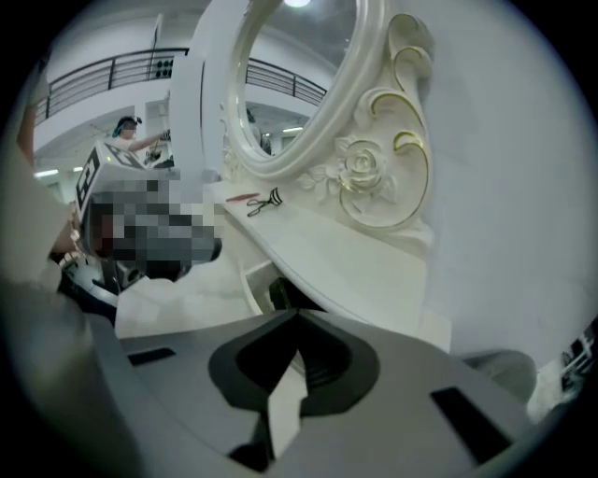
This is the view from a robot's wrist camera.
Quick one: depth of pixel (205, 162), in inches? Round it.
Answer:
About 37in from the camera.
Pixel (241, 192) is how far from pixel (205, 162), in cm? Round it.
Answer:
My estimate is 96cm.
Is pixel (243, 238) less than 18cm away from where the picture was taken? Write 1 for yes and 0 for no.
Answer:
0
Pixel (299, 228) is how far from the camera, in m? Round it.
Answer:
It's roughly 0.22m from the lens.
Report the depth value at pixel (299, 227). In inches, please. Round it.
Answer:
9in or so.
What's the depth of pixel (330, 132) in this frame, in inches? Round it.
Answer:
Estimated at 7in.
